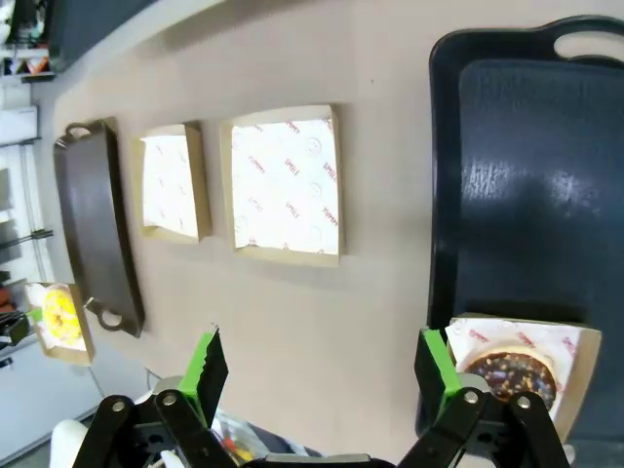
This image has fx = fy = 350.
(1) Need depth of pixel <181, 407> from the camera. Measure in cm.
Solution: 8.5 centimetres.
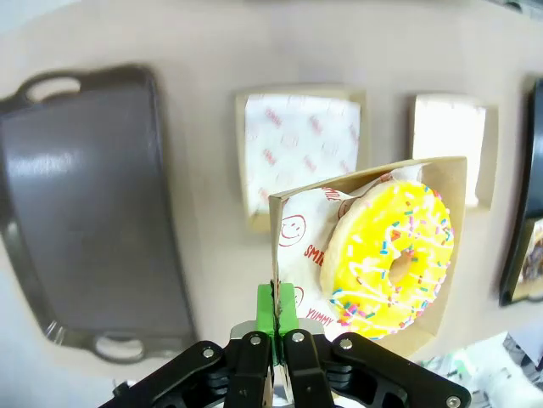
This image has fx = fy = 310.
(2) Need depth of pixel <313, 391> from the camera. Measure in cm.
Solution: 7.3 centimetres.
